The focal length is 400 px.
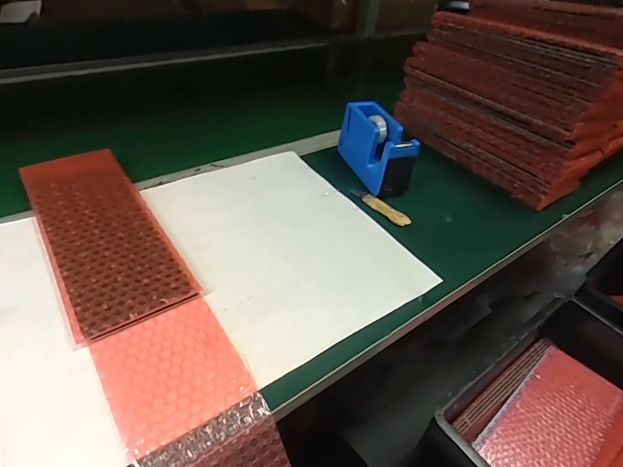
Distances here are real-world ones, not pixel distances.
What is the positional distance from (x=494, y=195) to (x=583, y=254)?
0.930 m

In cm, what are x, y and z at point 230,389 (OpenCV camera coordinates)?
(-6.2, 12.0, 30.5)

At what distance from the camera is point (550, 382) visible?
0.687m

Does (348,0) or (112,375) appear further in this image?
(348,0)

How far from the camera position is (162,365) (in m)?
0.316

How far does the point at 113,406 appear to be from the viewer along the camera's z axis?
0.934 ft

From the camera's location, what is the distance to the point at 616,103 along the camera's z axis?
0.497 m

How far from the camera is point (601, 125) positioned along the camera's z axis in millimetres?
514

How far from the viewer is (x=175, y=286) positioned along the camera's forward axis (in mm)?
364

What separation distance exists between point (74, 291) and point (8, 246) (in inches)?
4.19

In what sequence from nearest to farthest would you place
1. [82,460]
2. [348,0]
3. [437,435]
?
[82,460], [437,435], [348,0]

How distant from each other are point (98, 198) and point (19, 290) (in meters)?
0.132

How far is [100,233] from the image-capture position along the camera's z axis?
40.9 cm

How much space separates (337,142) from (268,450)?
1.432 feet

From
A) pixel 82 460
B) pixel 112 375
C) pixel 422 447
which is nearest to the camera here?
pixel 82 460

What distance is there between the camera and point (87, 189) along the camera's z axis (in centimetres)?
46.3

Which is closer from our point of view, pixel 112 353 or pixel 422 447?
pixel 112 353

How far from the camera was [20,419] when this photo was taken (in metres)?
0.279

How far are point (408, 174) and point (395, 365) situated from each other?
0.497 metres

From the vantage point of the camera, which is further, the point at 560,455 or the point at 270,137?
the point at 270,137

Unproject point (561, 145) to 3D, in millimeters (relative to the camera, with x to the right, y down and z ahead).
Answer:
(315, -111, 497)

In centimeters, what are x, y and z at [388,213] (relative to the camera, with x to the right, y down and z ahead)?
(9.7, -2.5, 49.7)

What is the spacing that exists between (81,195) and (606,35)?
691 millimetres
